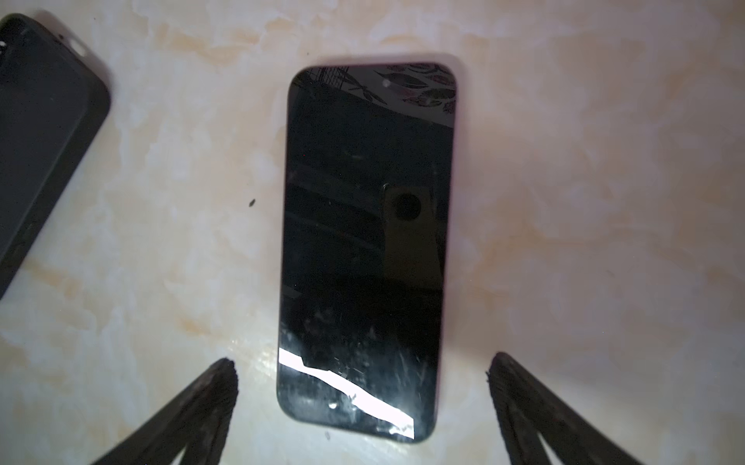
Pretend the robot grabs the black case at [55, 100] and brings it to the phone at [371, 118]. Does the gripper carry it left or right in the frame?
right

To increase the distance from the black case at [55, 100], which vertical direction in the image should the gripper take?
down

